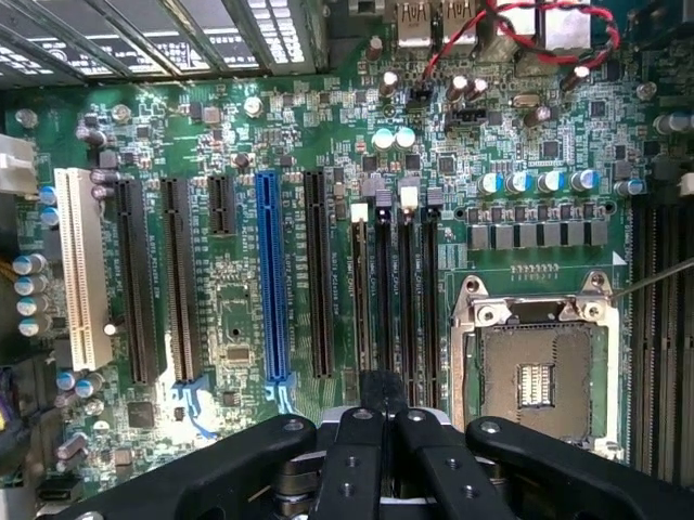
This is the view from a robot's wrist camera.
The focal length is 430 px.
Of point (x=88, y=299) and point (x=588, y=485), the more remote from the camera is point (x=88, y=299).
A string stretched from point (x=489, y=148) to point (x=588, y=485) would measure 5.6 inches.
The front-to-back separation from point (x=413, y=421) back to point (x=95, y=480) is 3.6 inches.
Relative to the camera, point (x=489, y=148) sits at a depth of 7.4 inches.
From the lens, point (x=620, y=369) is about 7.7 inches away.
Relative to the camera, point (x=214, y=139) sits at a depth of 7.4 inches.
